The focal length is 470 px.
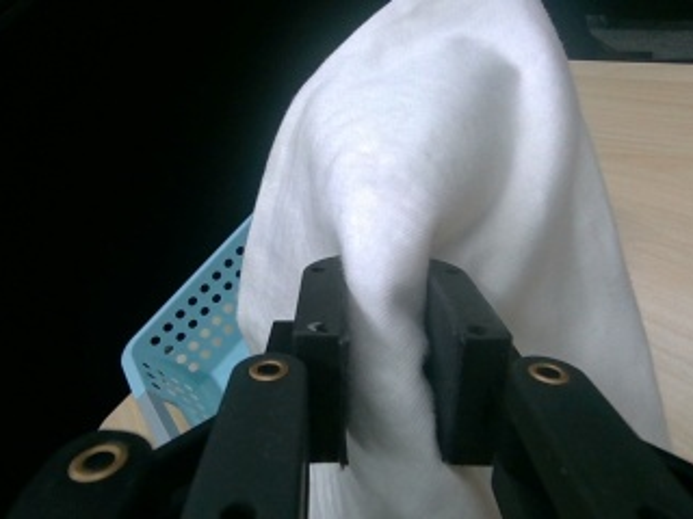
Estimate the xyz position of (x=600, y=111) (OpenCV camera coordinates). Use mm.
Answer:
(223, -130, 417)

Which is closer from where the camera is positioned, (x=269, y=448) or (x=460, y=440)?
(x=269, y=448)

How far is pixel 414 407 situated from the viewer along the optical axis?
0.262ft

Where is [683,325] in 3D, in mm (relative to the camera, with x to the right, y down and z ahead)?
(196, 38, 278)

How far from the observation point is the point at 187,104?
92.5 cm

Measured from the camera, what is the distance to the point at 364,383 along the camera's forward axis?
8.2 centimetres

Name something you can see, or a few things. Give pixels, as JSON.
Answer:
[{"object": "white cloth", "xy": [436, 204]}]

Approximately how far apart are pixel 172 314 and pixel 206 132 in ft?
2.174

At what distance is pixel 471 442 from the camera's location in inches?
3.00

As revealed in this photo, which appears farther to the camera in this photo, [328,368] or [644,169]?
[644,169]

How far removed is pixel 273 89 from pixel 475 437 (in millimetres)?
1042

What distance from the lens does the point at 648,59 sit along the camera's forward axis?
1.400m

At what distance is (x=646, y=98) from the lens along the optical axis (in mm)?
402

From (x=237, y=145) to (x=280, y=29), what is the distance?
0.260m

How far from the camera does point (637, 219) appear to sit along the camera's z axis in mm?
335

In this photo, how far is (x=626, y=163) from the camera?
369 mm

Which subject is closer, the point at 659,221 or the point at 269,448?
the point at 269,448

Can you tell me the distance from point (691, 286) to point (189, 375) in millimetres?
386
